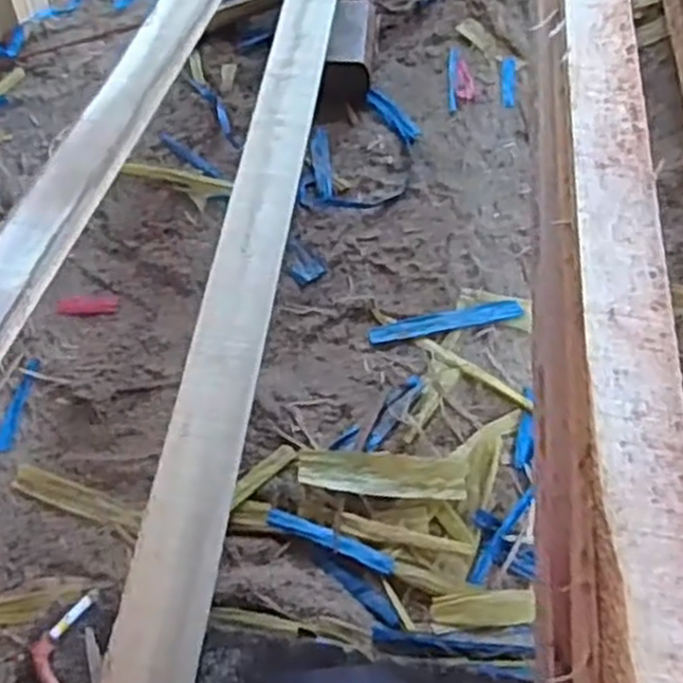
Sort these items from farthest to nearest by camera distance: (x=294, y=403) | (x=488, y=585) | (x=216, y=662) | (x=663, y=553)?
1. (x=294, y=403)
2. (x=488, y=585)
3. (x=216, y=662)
4. (x=663, y=553)

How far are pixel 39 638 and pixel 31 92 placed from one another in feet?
2.87

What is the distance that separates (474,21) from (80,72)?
65.1cm

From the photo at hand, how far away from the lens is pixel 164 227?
1.09 metres

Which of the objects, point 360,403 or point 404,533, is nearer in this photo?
point 404,533

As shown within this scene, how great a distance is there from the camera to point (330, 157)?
1.17 m

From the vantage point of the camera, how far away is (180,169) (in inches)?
44.71

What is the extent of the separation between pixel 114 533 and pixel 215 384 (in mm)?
189

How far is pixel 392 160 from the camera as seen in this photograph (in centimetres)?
117.9

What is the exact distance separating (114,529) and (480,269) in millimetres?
550

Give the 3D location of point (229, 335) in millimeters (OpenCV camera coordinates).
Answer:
(-120, -9, 863)

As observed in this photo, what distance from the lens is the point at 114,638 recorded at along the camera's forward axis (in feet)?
2.28

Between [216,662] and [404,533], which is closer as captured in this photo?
[216,662]

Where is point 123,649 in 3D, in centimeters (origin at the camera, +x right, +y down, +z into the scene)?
(-18.3, 25.2, 69.0)

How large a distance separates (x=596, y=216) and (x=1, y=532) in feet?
2.20

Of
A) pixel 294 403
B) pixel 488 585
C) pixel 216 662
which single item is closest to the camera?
pixel 216 662

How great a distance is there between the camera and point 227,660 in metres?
0.71

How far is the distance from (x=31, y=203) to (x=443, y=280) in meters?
0.51

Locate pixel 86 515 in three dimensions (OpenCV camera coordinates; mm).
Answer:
(-270, 179, 862)

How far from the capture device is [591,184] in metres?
0.78

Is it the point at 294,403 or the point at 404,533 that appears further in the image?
the point at 294,403

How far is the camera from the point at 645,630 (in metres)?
0.56

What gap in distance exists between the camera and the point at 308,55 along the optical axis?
1116 millimetres
